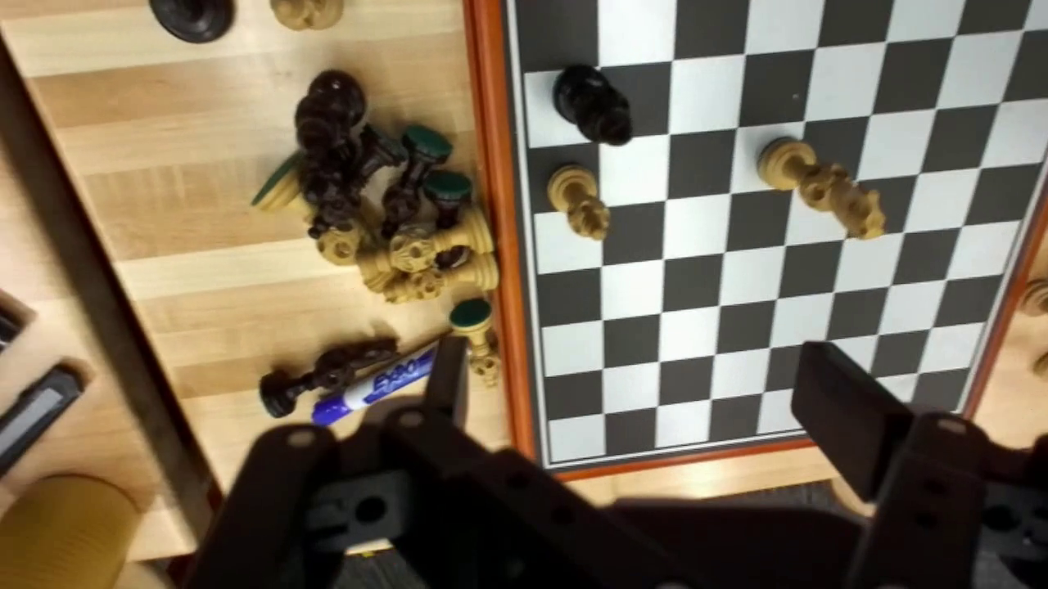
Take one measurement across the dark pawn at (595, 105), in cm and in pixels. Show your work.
Real span ≈ 2.3 cm
Edges: (576, 125), (613, 88)
Span in the image = √((613 - 576)² + (125 - 88)²) = 52 px
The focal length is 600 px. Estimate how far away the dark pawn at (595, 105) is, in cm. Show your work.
Depth = focal length × real span / span in the image = 600 × 2.3 / 52 = 26.5 cm
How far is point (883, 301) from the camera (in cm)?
41.0
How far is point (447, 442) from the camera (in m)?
0.107
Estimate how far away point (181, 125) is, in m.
0.318
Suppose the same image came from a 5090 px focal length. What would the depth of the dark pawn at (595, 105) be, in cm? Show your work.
Depth = focal length × real span / span in the image = 5090 × 2.3 / 52 = 225.1 cm
